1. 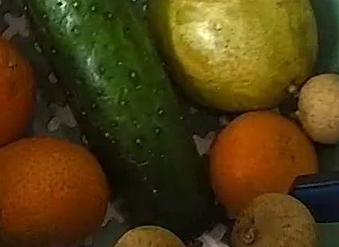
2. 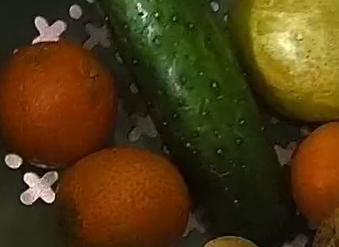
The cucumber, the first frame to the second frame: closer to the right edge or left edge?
Right edge.
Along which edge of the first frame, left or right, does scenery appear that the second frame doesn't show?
Right.
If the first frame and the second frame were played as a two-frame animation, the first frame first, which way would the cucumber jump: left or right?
Right.
